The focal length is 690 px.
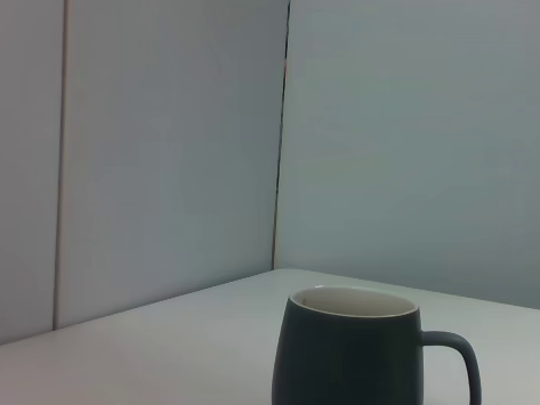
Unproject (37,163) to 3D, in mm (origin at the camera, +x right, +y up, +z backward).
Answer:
(-193, 32, -591)

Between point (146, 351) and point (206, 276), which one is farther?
point (206, 276)

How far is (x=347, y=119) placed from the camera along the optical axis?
92.3 centimetres

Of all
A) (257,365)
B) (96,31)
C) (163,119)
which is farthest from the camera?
(163,119)

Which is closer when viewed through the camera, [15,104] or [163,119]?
[15,104]

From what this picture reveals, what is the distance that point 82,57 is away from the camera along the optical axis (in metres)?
0.619

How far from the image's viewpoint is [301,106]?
939 mm

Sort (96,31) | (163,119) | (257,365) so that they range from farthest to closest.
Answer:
1. (163,119)
2. (96,31)
3. (257,365)

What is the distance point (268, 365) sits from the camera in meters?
0.563

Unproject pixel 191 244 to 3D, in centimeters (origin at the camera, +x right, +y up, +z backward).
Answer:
(-8.9, -4.8, -79.1)

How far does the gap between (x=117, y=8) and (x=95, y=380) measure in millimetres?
335

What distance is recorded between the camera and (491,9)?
2.822ft

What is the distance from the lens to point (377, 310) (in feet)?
1.460

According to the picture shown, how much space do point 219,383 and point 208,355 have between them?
6.8 cm

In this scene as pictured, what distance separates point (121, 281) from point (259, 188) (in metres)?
0.265

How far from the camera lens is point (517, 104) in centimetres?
86.1

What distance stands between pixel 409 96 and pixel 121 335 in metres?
0.486

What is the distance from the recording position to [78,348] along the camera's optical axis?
589 mm

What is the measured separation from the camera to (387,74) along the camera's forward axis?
0.903 m

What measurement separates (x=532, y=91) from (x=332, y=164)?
0.268 meters

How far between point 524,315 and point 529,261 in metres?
0.115

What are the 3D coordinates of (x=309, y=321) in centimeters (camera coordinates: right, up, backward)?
(2.3, -6.9, -40.4)

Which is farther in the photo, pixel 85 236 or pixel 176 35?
pixel 176 35
